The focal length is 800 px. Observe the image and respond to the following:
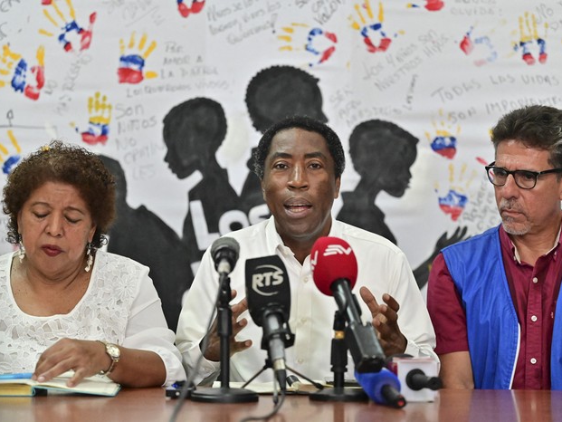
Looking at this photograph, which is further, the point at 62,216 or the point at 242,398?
the point at 62,216

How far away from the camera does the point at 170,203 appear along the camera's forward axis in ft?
13.1

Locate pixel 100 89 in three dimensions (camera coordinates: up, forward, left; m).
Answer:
(0.61, 4.01, 0.90)

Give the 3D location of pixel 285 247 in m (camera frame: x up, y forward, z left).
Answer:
(-0.16, 3.43, -0.02)

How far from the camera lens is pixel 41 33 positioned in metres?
4.03

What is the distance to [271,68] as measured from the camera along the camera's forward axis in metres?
4.00

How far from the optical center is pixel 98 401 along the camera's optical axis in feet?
7.55

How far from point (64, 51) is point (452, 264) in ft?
7.15

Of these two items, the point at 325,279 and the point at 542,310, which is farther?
the point at 542,310

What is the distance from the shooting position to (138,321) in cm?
311

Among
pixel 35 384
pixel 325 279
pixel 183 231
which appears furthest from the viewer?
pixel 183 231

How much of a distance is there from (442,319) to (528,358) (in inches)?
15.1

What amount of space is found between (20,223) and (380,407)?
169 centimetres

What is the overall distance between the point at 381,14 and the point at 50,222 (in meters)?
1.98

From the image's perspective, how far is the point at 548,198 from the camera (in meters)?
3.38

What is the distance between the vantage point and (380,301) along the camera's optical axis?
3.30 metres

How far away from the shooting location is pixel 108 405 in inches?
88.0

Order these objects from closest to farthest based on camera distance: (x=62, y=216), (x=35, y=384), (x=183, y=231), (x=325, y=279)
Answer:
(x=325, y=279)
(x=35, y=384)
(x=62, y=216)
(x=183, y=231)

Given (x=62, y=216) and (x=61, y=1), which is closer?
(x=62, y=216)

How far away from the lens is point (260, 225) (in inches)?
141

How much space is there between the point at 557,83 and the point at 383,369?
241 cm

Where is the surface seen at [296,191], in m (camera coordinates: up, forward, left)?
(0.08, 3.34, -0.06)

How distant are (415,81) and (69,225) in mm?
1894
